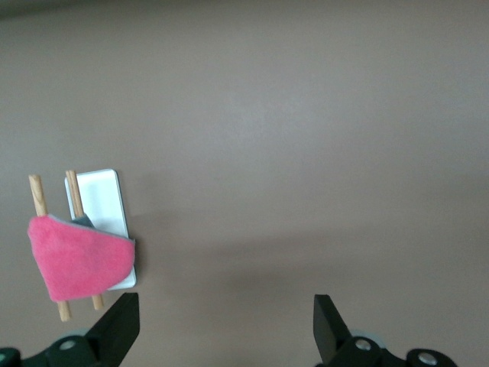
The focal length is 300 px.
I need to know whether the pink towel located at x=82, y=260 is less than 19 cm from the hand's fingertips. True or false?
=> false
